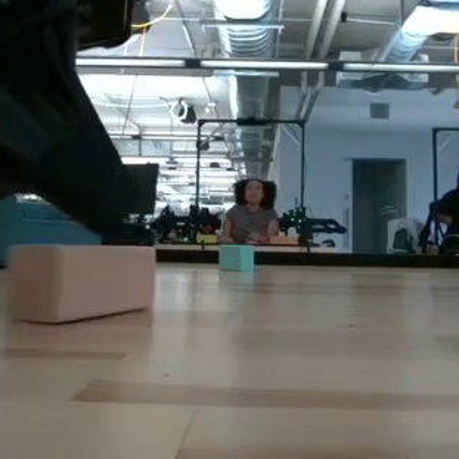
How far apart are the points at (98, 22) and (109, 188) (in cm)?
11.1
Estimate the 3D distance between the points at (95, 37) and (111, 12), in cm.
2.1
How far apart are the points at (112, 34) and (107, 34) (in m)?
0.003
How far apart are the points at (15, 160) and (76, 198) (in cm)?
3.7
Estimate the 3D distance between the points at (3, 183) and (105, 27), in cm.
9.6
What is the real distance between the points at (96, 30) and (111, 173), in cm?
10.9
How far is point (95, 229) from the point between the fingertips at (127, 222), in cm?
3.3
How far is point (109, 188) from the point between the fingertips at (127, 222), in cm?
3.7
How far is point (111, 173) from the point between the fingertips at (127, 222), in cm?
3.9
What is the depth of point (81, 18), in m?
0.239
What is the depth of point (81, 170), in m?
0.178
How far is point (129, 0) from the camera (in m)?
0.241
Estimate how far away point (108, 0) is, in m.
0.235
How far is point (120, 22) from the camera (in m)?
0.255
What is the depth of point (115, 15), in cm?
24.8
